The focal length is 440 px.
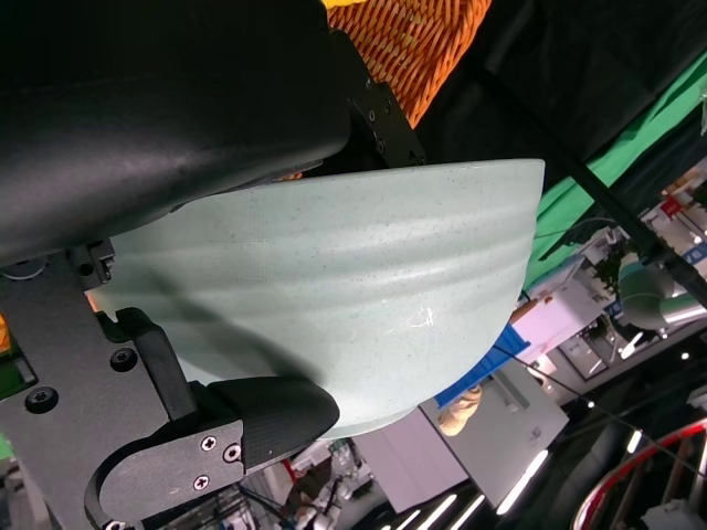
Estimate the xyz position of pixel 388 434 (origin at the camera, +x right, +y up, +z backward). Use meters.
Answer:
(0.262, -1.639, -4.227)

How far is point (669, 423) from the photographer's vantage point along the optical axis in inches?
153.28

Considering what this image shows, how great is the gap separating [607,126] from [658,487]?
4130 millimetres

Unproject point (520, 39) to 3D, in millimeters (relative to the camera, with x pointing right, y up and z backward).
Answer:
(235, 334, -633)

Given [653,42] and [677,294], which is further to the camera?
[677,294]

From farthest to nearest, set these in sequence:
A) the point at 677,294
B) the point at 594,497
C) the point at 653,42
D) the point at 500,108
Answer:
the point at 594,497 → the point at 677,294 → the point at 500,108 → the point at 653,42

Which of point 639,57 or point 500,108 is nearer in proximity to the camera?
point 639,57

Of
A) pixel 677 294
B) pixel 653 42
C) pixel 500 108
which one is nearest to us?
pixel 653 42

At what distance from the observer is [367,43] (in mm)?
289

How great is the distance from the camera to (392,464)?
4.208 meters

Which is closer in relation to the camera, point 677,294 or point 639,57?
point 639,57

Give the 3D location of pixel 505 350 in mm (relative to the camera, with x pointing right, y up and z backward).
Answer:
(280, -164, -843)

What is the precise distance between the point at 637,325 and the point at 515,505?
4.129m

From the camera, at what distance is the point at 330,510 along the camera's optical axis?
2.068 m

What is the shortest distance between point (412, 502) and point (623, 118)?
4307mm

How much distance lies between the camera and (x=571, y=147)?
2.130 ft

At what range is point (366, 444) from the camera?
435.1 cm

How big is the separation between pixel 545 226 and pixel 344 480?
1.845m

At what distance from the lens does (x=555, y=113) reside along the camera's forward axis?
0.653 meters

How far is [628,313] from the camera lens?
1.155 m

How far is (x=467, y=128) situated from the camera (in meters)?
0.728

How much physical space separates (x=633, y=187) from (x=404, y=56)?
82.4 cm

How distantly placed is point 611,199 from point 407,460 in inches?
160.28
